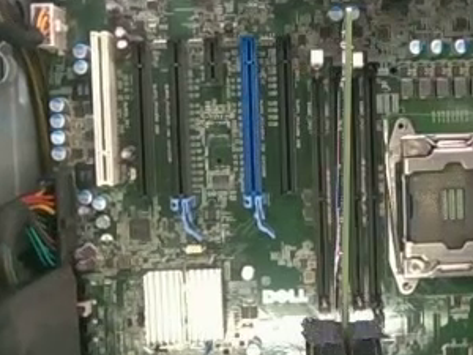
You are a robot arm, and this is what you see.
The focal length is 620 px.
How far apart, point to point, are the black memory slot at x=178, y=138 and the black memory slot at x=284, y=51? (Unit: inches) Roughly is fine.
3 inches
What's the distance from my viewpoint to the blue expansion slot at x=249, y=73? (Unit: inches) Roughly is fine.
14 inches
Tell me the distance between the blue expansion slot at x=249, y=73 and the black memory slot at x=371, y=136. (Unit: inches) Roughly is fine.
3 inches
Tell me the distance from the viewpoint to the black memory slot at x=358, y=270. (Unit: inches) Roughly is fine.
14 inches
